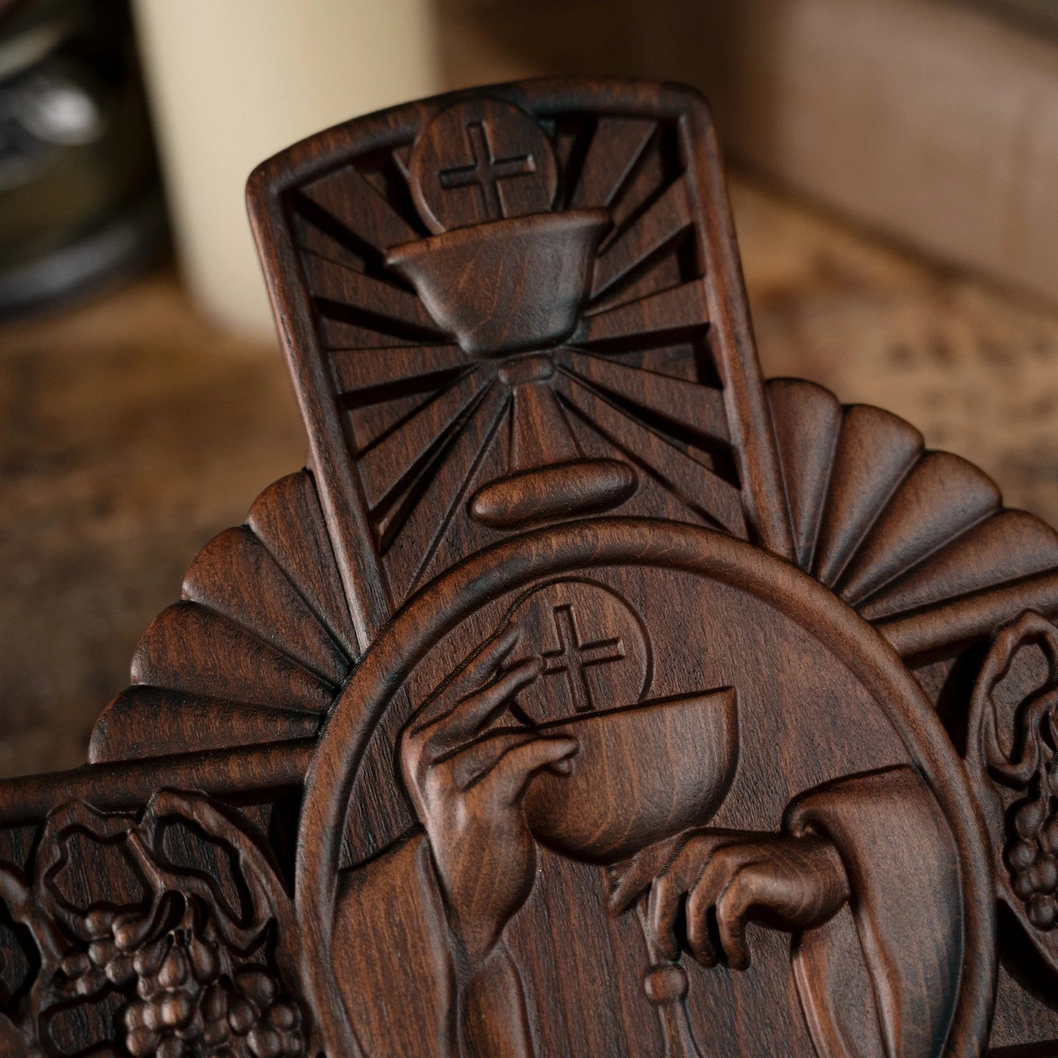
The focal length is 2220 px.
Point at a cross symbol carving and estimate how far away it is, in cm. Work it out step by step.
Position in the image: (578, 656)
Edge pixels: (567, 604), (589, 711)
Size in pixels = sqrt((589 - 567)^2 + (711 - 604)^2) = 109 px
Physical size: about 1.4 cm
Depth = focal length * physical size / size in pixels = 2220 * 1.4 / 109 = 28.5 cm
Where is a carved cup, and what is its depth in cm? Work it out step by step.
Position in the image: (636, 781)
Edge pixels: (532, 832), (735, 720)
Size in pixels = sqrt((735 - 532)^2 + (832 - 720)^2) = 232 px
Physical size: about 2.9 cm
Depth = focal length * physical size / size in pixels = 2220 * 2.9 / 232 = 27.8 cm
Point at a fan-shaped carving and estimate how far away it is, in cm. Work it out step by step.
Position in the image: (240, 640)
Edge pixels: (128, 758), (325, 528)
Size in pixels = sqrt((325 - 128)^2 + (758 - 528)^2) = 303 px
Physical size: about 3.8 cm
Depth = focal length * physical size / size in pixels = 2220 * 3.8 / 303 = 27.8 cm
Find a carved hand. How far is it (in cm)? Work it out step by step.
Position in the image: (479, 791)
Edge pixels: (479, 651), (479, 962)
Size in pixels = 962 - 651 = 311 px
Physical size: about 3.8 cm
Depth = focal length * physical size / size in pixels = 2220 * 3.8 / 311 = 27.1 cm
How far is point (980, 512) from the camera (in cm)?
29.7
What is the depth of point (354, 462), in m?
0.284
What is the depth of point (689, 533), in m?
0.281
